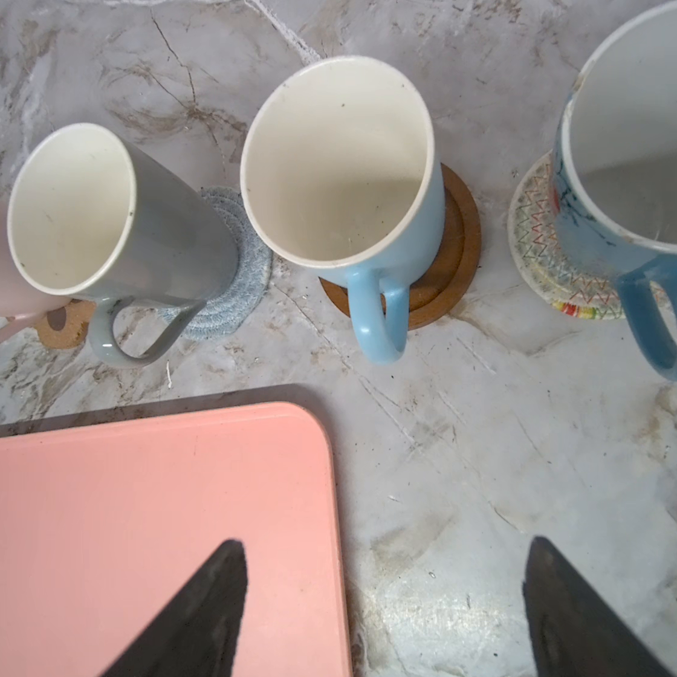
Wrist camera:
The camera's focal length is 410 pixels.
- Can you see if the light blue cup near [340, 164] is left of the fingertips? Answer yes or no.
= yes
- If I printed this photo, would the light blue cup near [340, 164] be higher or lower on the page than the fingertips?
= higher
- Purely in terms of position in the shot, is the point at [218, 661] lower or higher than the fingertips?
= lower
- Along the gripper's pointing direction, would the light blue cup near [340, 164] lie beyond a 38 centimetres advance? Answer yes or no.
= no
